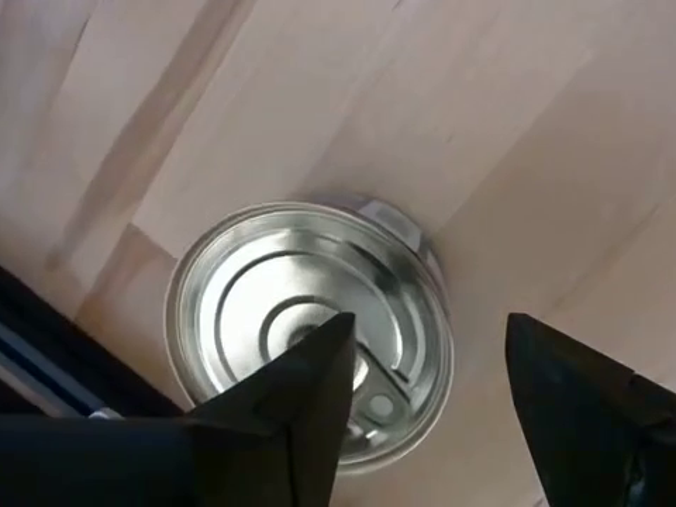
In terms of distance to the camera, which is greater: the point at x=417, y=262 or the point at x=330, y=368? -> point at x=417, y=262
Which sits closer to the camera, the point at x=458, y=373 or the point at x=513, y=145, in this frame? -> point at x=513, y=145
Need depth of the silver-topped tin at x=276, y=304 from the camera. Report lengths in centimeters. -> 12
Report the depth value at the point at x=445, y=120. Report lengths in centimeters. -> 14
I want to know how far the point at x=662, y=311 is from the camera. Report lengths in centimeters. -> 14
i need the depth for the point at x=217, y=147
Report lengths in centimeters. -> 16
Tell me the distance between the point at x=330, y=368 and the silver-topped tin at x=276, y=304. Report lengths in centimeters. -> 4
